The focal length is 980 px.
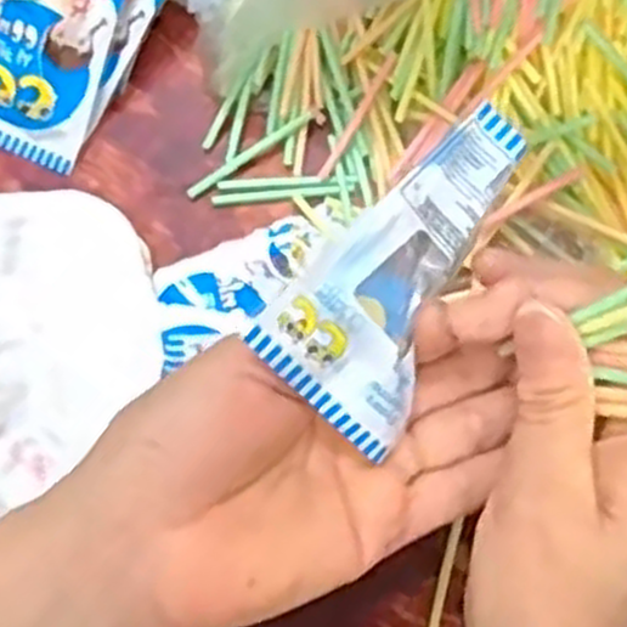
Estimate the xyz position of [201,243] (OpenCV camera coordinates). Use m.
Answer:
(-0.048, -0.030, 0.419)

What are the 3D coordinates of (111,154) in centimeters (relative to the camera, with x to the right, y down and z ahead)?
(-8.8, -6.9, 42.8)

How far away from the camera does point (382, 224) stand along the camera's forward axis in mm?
277

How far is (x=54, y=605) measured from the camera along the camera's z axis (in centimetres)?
27.5

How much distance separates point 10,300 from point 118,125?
90 mm

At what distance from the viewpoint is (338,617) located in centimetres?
39.0

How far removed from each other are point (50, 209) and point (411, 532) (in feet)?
0.670

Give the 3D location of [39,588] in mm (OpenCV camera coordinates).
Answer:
(-74, 74, 276)

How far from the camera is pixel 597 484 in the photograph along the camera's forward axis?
0.854 ft

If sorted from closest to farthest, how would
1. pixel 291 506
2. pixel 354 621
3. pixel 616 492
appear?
pixel 616 492 → pixel 291 506 → pixel 354 621

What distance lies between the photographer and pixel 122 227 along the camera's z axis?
1.328 ft

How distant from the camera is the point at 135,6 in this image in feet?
1.340

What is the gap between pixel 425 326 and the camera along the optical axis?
0.287 m

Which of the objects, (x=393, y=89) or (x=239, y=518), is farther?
(x=393, y=89)

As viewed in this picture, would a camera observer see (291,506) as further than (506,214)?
No

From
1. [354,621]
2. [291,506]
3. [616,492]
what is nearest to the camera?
[616,492]

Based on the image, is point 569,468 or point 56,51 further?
point 56,51

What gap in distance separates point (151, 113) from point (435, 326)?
0.204 m

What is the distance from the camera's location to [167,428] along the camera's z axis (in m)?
0.279

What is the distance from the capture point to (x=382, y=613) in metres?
0.391

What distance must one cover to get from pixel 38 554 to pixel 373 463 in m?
0.098

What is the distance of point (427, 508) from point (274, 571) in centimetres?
5.2

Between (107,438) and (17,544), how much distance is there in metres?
0.037
